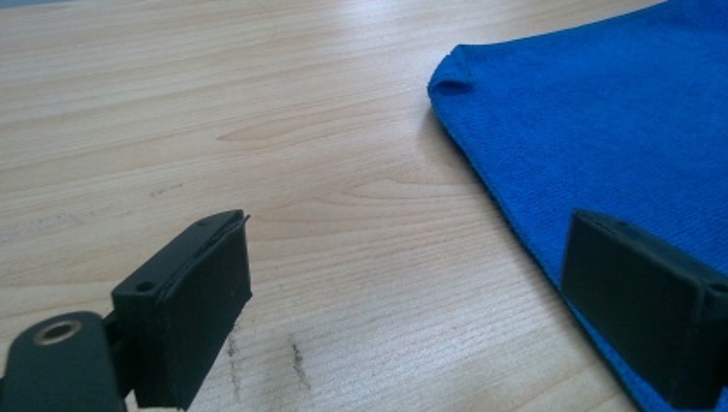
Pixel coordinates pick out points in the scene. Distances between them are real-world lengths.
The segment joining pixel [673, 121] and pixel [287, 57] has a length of 23 centimeters.
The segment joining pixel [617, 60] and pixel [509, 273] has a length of 19 centimeters.
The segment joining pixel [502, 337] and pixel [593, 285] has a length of 6 centimeters.
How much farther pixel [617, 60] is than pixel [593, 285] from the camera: 16 centimeters.
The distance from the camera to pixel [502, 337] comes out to 13 centimeters.
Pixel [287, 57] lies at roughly 24 centimeters from the camera.
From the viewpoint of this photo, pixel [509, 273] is 15 centimeters away.
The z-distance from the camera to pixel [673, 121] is 21 centimeters.
